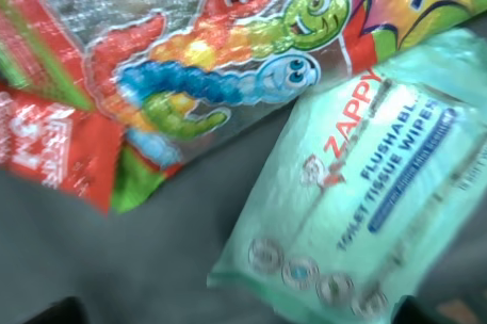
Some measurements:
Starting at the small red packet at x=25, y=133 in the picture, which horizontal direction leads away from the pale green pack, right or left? Left
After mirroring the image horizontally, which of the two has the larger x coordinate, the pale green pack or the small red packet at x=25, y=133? The small red packet
